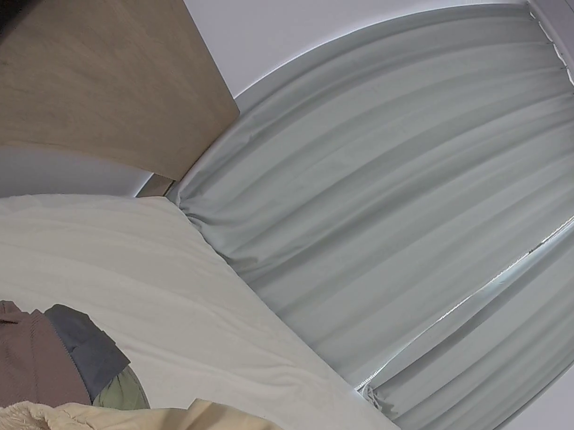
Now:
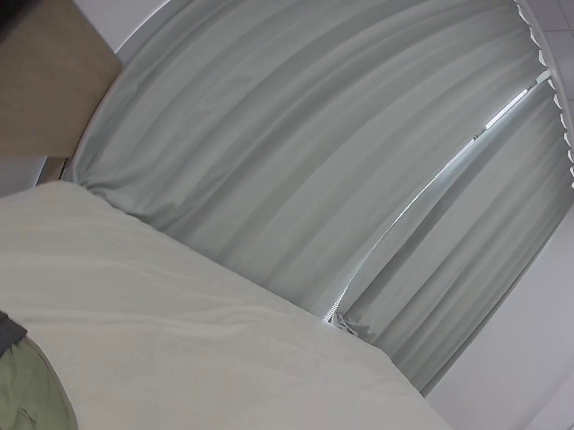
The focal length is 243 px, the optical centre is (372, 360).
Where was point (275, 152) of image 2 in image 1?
[352, 238]
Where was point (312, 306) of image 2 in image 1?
[348, 374]
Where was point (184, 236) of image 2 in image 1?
[257, 286]
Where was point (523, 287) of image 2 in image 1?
[549, 396]
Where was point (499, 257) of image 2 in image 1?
[531, 365]
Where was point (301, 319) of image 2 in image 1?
[336, 386]
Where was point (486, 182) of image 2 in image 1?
[531, 296]
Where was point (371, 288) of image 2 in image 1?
[404, 372]
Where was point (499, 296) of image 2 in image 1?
[524, 401]
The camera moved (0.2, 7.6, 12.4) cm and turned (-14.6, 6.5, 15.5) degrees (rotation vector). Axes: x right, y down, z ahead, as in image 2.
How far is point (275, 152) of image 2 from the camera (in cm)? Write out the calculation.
Same point in image 1: (352, 238)
Lens distortion: too large to triangulate
Depth by eye ≈ 75.0 cm
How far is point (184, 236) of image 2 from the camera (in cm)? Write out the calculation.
Same point in image 1: (257, 286)
Lens distortion: too large to triangulate
Depth by eye ≈ 77.4 cm
